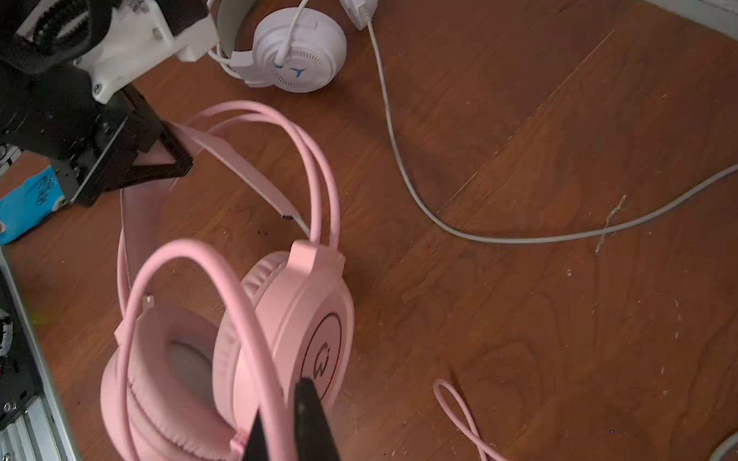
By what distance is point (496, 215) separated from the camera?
1.191ft

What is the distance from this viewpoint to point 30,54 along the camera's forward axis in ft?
0.47

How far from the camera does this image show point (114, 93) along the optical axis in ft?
0.62

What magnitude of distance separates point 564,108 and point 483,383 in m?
0.24

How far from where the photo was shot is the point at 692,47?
0.38 metres

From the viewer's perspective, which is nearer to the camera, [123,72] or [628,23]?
[123,72]

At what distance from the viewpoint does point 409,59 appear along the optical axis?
0.41 meters

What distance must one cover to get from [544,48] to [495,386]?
0.30 meters

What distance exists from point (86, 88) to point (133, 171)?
0.227 ft

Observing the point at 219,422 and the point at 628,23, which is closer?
the point at 219,422

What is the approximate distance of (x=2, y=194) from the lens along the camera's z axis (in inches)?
17.79

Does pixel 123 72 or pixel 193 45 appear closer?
pixel 123 72

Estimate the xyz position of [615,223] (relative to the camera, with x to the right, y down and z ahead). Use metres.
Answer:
(0.192, -0.009, 0.352)

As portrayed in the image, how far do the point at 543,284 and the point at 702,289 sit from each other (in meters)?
0.10

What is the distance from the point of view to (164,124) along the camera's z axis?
242mm

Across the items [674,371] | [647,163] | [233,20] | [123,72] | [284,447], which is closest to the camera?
[284,447]

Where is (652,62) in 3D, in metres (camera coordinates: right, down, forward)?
(0.243, -0.143, 0.376)

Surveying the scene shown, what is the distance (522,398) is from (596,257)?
121mm

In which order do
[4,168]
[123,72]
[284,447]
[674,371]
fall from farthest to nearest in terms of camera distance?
[4,168]
[674,371]
[123,72]
[284,447]

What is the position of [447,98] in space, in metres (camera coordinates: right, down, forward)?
(0.075, -0.129, 0.393)

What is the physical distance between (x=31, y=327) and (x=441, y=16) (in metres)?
0.62

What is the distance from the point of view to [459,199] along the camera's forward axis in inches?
14.58

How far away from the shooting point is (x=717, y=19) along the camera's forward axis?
0.38 metres
